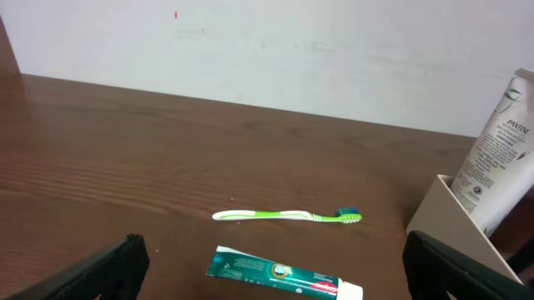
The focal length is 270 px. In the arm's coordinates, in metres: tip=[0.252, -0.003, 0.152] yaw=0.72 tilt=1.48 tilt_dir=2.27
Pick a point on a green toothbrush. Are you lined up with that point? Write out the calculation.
Green toothbrush: pixel (347, 215)
Spot straight below the gripper: below the picture
Error right in the picture ≈ 0.128 m
Error up in the picture ≈ 0.191 m
Picture right, in the arm's axes = (cos(yaw), sin(yaw)) = (cos(0.72), sin(0.72)) = (0.752, 0.659)
Picture up, in the arm's axes = (-sin(yaw), cos(yaw)) = (-0.659, 0.752)
Move = error right * picture right + error up * picture up = 0.128 * (0.752, 0.659) + 0.191 * (-0.659, 0.752) = (-0.030, 0.228) m
Goal = tip + move = (0.252, -0.003) + (-0.030, 0.228) = (0.222, 0.225) m
Length of the move = sqrt((-0.030)^2 + 0.228^2) = 0.230 m
Lined up (within 0.02 m)? 0.230 >= 0.02, so no
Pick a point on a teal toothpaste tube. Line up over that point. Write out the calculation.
Teal toothpaste tube: pixel (236, 266)
Spot straight below the gripper: below the picture
Error right in the picture ≈ -0.007 m
Error up in the picture ≈ 0.100 m
Picture right, in the arm's axes = (cos(yaw), sin(yaw)) = (cos(0.72), sin(0.72)) = (0.752, 0.659)
Picture up, in the arm's axes = (-sin(yaw), cos(yaw)) = (-0.659, 0.752)
Move = error right * picture right + error up * picture up = -0.007 * (0.752, 0.659) + 0.100 * (-0.659, 0.752) = (-0.071, 0.071) m
Goal = tip + move = (0.252, -0.003) + (-0.071, 0.071) = (0.181, 0.068) m
Length of the move = sqrt((-0.071)^2 + 0.071^2) = 0.100 m
Lined up already (within 0.02 m)? 0.100 >= 0.02, so no
